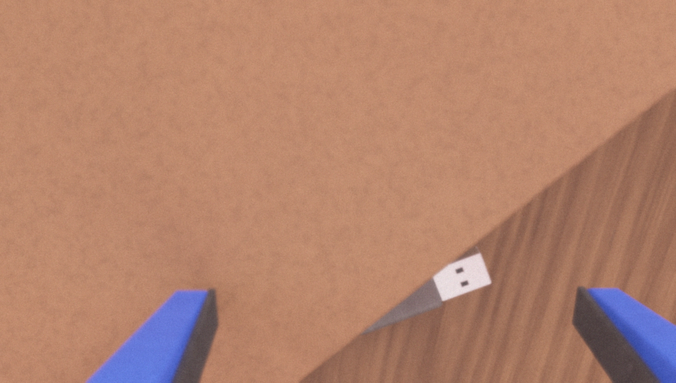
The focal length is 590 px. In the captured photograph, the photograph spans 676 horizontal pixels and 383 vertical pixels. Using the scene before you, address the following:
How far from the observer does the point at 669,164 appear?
13.3cm

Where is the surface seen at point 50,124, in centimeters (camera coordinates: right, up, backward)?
(-4.5, 1.0, -9.2)

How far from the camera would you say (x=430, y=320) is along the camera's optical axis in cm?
14.6

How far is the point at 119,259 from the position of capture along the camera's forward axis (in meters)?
0.099

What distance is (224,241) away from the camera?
98 millimetres

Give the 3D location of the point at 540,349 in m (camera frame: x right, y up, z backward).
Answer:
(0.051, -0.040, -0.148)

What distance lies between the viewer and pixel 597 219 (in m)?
0.137

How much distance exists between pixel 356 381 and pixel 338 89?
8.8 cm

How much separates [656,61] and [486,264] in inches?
2.56

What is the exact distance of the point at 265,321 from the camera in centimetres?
10.3

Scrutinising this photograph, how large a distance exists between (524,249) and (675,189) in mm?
37

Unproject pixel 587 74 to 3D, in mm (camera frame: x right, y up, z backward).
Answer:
(38, 18, -90)

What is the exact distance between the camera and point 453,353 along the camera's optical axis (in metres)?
0.148

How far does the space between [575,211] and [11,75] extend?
118mm

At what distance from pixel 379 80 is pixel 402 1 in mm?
12

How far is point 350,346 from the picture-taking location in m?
0.148

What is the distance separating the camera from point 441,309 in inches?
5.69

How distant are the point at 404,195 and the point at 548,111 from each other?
0.026 meters
